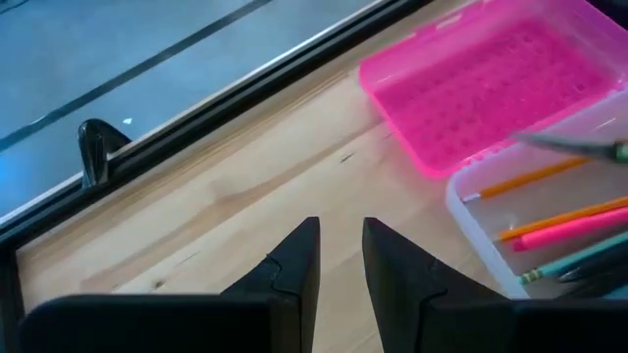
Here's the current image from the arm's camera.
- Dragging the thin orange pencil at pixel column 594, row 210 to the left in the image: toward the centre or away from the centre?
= toward the centre
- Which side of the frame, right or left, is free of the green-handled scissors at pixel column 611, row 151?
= left
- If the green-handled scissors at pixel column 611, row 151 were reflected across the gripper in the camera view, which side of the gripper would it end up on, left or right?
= left
